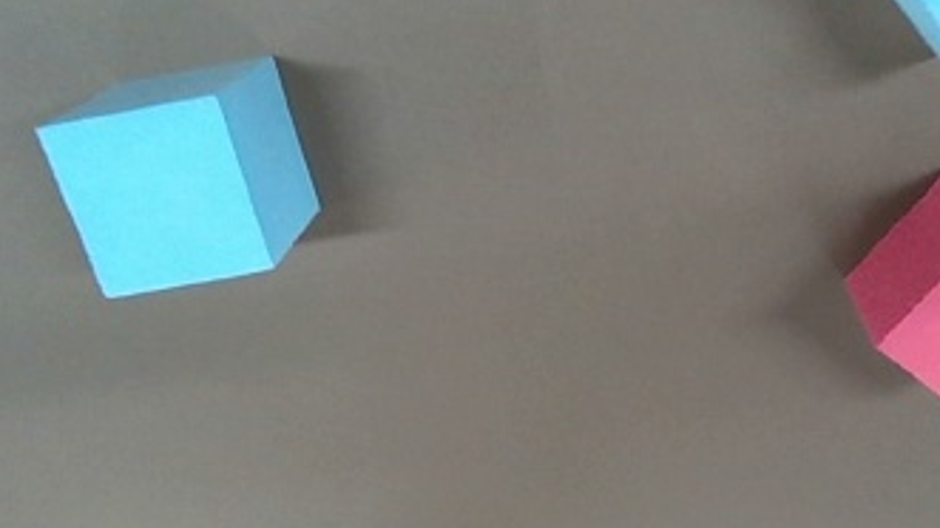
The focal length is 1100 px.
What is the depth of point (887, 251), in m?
0.408
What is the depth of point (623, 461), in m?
0.461
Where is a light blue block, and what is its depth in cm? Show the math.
Location: (174, 177)
Edge pixels: (73, 216), (300, 145)
Apparent size = √((300 − 73)² + (216 − 145)²) = 238 px
Real size ≈ 7.9 cm
Depth = focal length × real size ÷ apparent size = 1100 × 7.9 ÷ 238 = 36.5 cm
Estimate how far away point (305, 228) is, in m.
0.416
